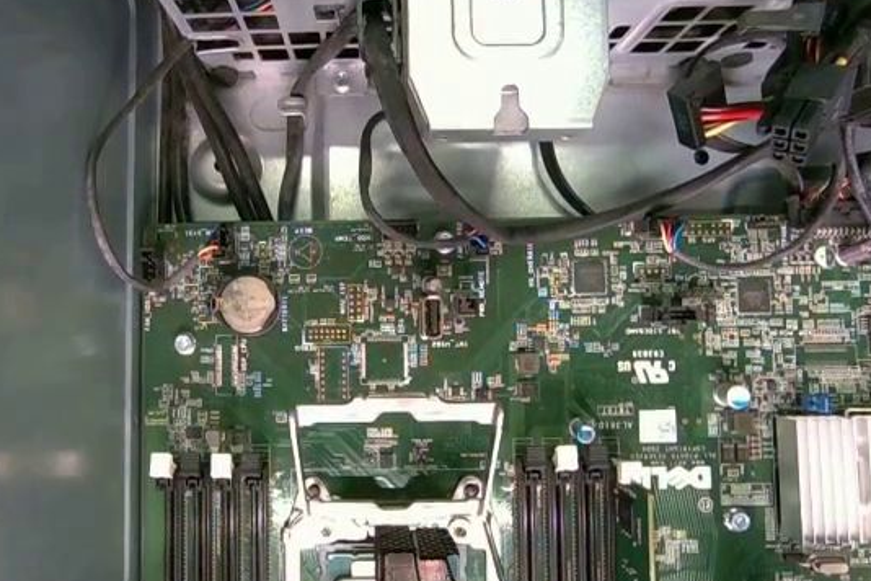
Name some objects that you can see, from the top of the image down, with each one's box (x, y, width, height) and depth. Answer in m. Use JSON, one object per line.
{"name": "black cable", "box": [277, 10, 82, 210], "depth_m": 0.218}
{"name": "black cable", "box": [364, 16, 406, 227], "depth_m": 0.166}
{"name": "black cable", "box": [85, 41, 114, 251], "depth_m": 0.198}
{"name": "black cable", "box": [179, 51, 93, 169], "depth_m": 0.247}
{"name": "black cable", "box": [359, 111, 109, 137], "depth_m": 0.232}
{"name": "black cable", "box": [540, 142, 54, 75], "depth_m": 0.236}
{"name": "black cable", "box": [670, 158, 175, 116], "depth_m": 0.219}

